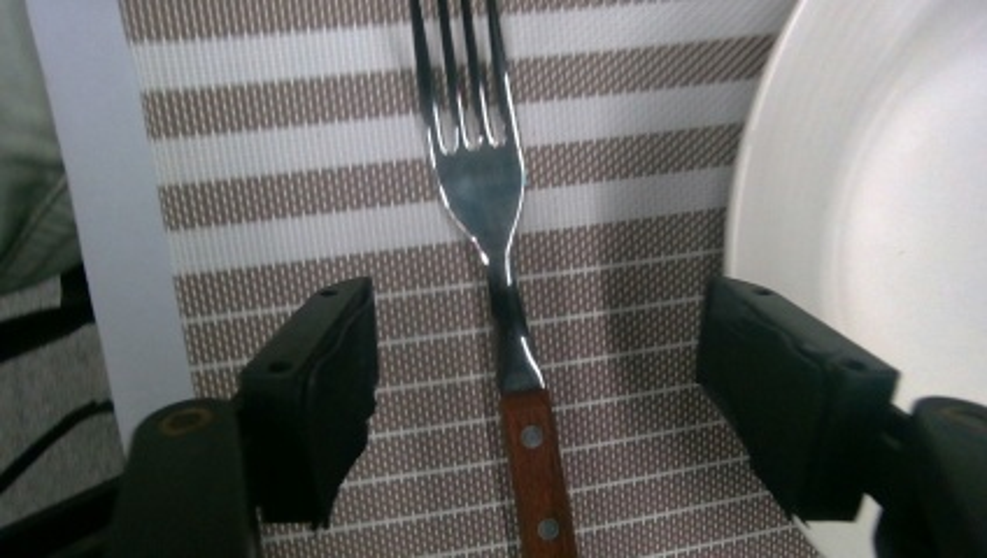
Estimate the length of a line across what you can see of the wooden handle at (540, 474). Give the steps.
True span ≈ 1.3 cm
Endpoints: (513, 479), (562, 471)
Apparent span = sqrt((562 - 513)^2 + (479 - 471)^2) = 50 px
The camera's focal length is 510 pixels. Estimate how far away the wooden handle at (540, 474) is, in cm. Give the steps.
Distance from the camera = focal length * true span / apparent span = 510 * 1.3 / 50 = 13.3 cm
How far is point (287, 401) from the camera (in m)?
0.07
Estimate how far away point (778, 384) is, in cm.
7.7
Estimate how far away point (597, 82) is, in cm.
13.5
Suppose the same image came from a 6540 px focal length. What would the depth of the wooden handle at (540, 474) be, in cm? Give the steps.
Distance from the camera = focal length * true span / apparent span = 6540 * 1.3 / 50 = 170.0 cm
